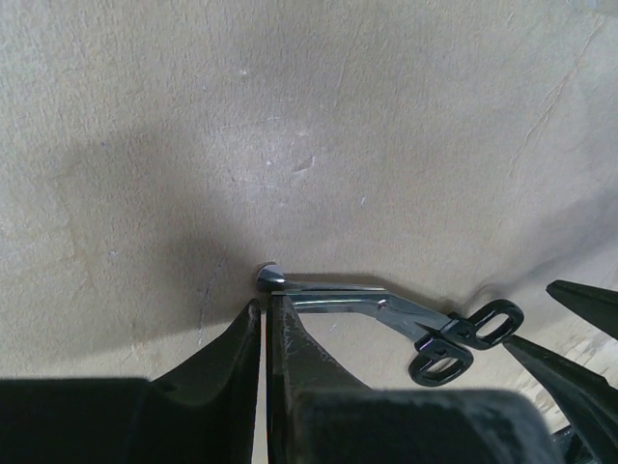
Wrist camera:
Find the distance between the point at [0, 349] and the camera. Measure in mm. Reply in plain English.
In camera coordinates, the point at [0, 349] has a depth of 117 millimetres.
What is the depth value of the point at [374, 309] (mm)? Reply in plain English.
The distance from the camera to the point at [374, 309] is 173 millimetres.
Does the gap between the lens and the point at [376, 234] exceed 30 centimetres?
No.
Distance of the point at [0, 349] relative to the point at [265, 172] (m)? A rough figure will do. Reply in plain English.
The distance separating the point at [265, 172] and the point at [0, 349] is roughly 0.09 metres.
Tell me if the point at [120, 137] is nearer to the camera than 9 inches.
Yes.
